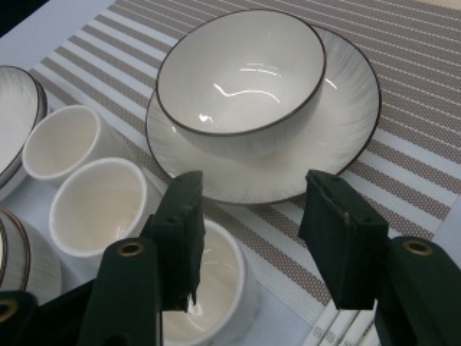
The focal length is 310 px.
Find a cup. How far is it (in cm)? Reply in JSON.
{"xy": [74, 139], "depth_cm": 24.5}
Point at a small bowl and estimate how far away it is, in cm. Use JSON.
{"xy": [212, 313], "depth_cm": 20.3}
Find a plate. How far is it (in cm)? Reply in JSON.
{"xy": [261, 180], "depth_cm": 23.8}
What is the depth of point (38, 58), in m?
0.398
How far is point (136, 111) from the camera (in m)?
0.311
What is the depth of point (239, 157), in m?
0.208
